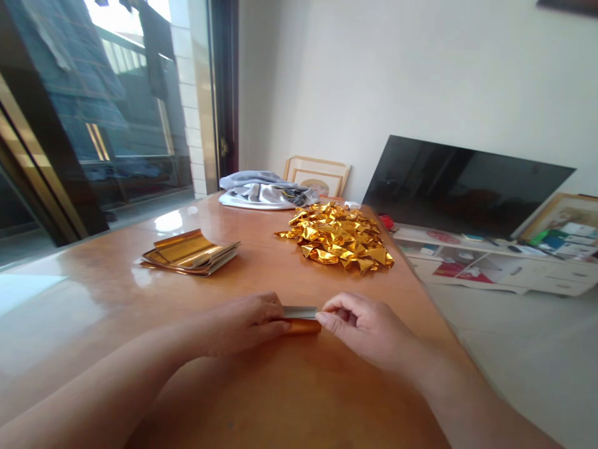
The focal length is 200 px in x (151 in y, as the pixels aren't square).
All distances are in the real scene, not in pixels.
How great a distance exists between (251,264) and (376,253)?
0.316 metres

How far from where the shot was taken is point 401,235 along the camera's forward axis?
1.370 meters

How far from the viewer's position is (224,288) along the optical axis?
1.292ft

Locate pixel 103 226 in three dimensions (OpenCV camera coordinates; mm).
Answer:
(-674, 13, 785)

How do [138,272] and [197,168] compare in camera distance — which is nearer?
[138,272]

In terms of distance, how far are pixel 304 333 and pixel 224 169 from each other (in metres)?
1.418

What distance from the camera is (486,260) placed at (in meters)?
1.437

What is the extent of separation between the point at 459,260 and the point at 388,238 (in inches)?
58.76

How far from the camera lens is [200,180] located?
1.541 m

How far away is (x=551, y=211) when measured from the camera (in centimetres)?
148.8

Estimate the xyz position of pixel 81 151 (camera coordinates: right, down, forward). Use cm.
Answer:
(-231.2, -103.6, 249.8)

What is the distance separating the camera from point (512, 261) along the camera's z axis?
136.3cm

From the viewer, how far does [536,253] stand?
136.1 centimetres

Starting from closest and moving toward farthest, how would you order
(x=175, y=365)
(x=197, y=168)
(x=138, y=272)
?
(x=175, y=365)
(x=138, y=272)
(x=197, y=168)

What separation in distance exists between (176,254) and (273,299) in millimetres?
273

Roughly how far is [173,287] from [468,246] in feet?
5.888

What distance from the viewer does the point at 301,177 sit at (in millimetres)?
1623

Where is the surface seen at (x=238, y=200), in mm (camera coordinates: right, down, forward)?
(-250, -132, 890)

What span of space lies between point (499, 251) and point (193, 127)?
7.743 feet

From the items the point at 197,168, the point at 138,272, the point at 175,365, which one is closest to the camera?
the point at 175,365

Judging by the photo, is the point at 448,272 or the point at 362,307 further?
the point at 448,272

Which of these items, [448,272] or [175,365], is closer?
[175,365]

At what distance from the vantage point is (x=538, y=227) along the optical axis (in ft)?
4.858
